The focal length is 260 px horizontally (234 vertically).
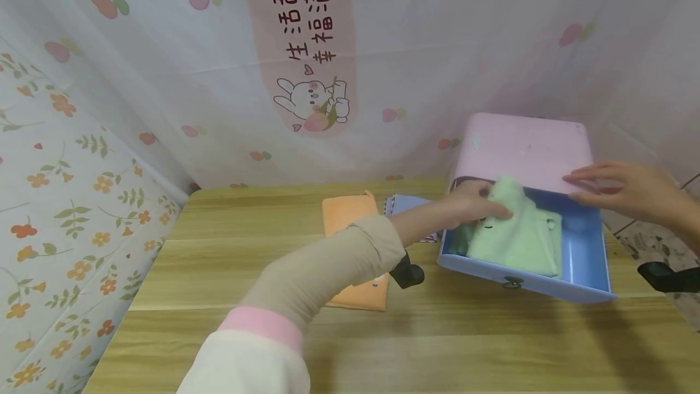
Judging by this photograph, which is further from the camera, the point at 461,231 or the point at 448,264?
the point at 461,231

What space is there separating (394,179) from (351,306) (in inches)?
14.84

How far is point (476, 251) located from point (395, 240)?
5.50 inches

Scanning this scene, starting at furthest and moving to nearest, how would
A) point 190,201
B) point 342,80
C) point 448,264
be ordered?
point 190,201 > point 342,80 > point 448,264

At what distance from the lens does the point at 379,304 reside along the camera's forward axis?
18.76 inches

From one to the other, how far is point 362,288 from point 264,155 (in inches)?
15.55

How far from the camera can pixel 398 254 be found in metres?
0.258

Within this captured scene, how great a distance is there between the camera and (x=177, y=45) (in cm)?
40.6

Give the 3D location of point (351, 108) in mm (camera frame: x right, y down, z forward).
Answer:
(11, -206, 532)

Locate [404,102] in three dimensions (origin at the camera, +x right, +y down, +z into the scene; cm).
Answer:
(12.0, -21.4, 52.4)

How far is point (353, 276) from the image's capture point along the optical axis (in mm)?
243

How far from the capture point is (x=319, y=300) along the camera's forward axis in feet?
0.740

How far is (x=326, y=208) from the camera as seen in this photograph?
0.629 metres

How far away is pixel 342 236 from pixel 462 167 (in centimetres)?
27.8

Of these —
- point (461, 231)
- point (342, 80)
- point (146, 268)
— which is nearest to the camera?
point (461, 231)

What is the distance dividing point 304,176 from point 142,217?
36.6cm

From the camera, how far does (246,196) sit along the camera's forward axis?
68.0cm

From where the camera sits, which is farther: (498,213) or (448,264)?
(448,264)

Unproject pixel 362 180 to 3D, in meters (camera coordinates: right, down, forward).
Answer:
(0.044, -0.051, 0.694)

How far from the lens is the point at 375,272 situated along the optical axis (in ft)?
0.854

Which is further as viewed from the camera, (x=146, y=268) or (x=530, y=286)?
(x=146, y=268)

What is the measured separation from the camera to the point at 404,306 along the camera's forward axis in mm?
472

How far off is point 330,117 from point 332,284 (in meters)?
0.419
